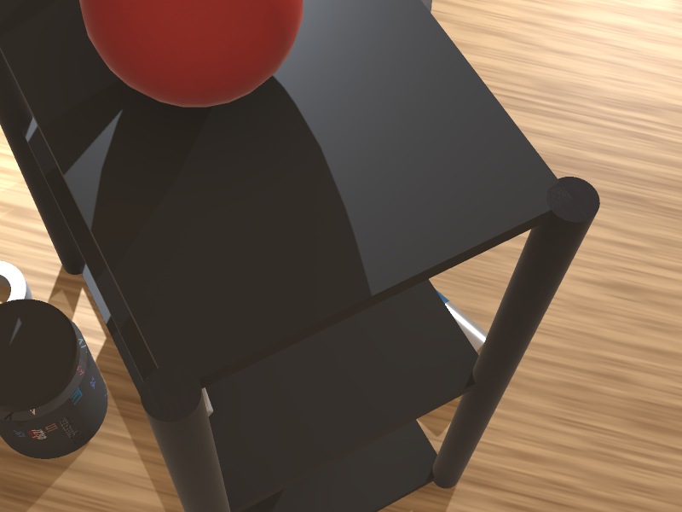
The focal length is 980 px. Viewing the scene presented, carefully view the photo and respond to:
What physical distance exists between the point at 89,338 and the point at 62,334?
116 millimetres

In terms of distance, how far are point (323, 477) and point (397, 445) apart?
5.8 centimetres

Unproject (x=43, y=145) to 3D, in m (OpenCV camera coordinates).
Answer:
(-0.181, -0.067, 0.601)

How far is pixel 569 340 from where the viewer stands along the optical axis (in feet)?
2.50

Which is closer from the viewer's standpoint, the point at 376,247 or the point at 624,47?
the point at 376,247

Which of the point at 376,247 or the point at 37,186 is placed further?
the point at 37,186

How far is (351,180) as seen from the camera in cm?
38.1

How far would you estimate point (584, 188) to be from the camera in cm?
38.3

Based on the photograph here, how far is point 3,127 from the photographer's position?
23.80 inches

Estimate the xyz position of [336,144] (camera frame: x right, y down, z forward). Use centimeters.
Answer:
(-0.2, -4.4, 38.8)

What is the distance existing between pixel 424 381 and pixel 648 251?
34.4 cm

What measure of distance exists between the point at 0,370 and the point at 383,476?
0.882 ft

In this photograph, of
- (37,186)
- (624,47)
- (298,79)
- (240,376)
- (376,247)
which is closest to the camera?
(376,247)

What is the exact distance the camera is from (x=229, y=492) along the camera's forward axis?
0.50 meters

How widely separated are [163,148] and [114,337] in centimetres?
38.2

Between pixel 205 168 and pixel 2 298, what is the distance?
43.8 centimetres

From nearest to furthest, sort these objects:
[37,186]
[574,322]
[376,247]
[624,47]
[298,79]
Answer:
[376,247]
[298,79]
[37,186]
[574,322]
[624,47]

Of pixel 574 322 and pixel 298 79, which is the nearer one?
pixel 298 79

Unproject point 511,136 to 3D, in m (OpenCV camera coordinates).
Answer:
(0.068, -0.048, 0.394)

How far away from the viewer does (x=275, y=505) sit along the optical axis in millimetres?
683

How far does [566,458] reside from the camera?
0.72 meters

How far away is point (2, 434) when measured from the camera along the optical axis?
66.7 centimetres

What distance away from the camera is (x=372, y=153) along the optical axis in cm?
38.7
